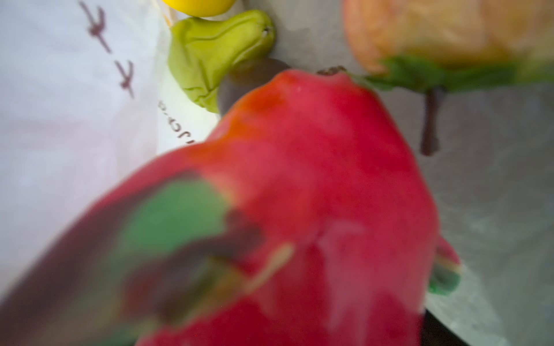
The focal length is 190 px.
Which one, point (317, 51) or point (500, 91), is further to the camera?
point (317, 51)

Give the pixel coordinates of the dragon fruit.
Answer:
(299,195)

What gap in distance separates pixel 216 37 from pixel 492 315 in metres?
0.209

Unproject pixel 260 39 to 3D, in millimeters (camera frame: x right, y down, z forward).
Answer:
(-13, -75, 123)

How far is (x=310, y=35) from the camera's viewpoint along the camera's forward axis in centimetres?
10.8

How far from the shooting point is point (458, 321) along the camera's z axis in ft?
0.356

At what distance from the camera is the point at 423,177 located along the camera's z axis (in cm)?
9.3

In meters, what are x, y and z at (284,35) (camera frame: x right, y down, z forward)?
(0.003, -0.076, 0.120)

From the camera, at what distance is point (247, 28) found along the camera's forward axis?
12.1 cm

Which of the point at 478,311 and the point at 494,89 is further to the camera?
the point at 478,311

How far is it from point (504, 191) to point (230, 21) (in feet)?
0.519

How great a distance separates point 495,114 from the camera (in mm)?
65

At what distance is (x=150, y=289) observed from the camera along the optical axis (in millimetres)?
64

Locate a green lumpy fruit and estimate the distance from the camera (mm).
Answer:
[210,54], 129 mm

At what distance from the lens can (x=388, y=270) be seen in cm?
7.2

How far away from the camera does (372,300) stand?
0.224 ft

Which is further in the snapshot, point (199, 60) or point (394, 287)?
point (199, 60)

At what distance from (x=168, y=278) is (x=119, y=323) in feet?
0.052

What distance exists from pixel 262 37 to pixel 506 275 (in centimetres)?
16.6
